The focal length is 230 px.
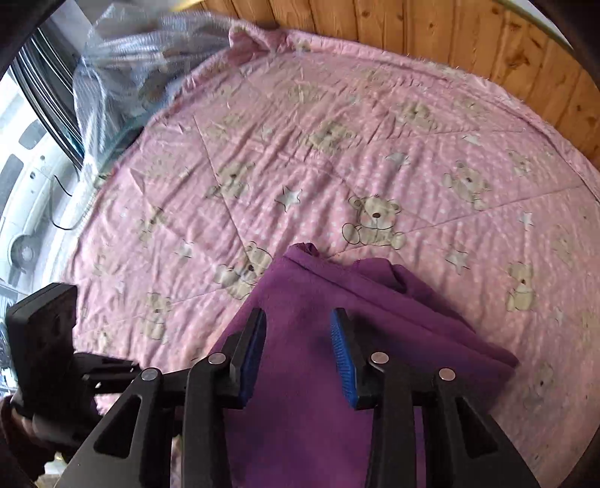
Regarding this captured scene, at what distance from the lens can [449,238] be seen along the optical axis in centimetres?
18.2

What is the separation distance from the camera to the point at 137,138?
36.4 centimetres

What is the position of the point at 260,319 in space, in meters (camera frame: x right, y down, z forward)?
(-0.018, 0.031, 0.107)

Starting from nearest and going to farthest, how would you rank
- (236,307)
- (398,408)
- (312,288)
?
(398,408) → (312,288) → (236,307)

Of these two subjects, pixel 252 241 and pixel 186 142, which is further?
pixel 186 142

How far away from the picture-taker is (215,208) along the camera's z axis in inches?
9.76

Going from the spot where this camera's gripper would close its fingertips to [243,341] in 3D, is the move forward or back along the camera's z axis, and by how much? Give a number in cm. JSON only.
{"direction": "back", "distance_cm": 4.1}

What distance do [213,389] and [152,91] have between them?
2.157ft

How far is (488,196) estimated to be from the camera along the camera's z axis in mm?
184

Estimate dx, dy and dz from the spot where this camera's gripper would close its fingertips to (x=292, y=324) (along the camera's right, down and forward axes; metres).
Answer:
(-0.004, 0.010, 0.021)

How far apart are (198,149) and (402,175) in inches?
10.98

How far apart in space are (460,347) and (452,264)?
0.079 meters

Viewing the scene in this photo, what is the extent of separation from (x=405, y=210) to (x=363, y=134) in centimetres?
11.2

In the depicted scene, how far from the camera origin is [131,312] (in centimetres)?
23.0

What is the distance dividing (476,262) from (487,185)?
10.2cm

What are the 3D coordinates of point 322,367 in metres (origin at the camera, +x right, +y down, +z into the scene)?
(0.016, 0.071, 0.133)

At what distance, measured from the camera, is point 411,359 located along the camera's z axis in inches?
4.75

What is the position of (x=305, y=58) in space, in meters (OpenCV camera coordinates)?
(0.016, -0.395, 0.337)

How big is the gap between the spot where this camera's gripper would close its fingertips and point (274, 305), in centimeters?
3.6

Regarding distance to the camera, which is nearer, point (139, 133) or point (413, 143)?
point (413, 143)

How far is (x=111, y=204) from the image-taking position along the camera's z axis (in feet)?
1.024

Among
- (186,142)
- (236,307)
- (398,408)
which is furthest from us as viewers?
(186,142)

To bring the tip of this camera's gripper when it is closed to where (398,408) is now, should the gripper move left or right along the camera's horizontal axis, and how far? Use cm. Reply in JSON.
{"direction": "right", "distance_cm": 2.8}

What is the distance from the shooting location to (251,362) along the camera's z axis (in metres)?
0.082

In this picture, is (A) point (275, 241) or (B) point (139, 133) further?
(B) point (139, 133)

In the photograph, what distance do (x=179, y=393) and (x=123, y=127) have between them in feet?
2.383

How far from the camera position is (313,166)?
23.7 centimetres
